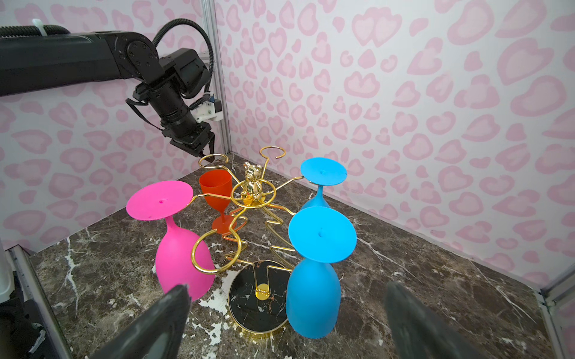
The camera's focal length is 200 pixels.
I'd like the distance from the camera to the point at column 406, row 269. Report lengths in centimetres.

53.9 cm

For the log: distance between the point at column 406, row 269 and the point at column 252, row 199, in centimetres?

48.9 cm

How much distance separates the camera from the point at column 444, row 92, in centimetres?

48.9 cm

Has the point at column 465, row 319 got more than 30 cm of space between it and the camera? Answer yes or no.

yes

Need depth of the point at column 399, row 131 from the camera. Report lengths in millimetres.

577 mm

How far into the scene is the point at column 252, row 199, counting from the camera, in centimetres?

29.4 cm

